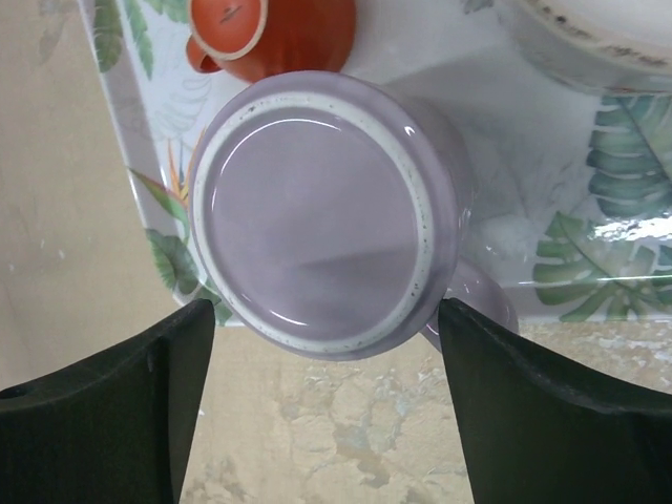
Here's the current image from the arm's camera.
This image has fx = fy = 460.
> Trimming the image upward from its lower edge, which of the orange mug at (258, 39) or the lilac mug at (333, 181) is the first to be trimmed off?
The lilac mug.
> When a scanner sweeps this picture from top to bottom, does it reach the orange mug at (258, 39) later than the lilac mug at (333, 181)?
No.
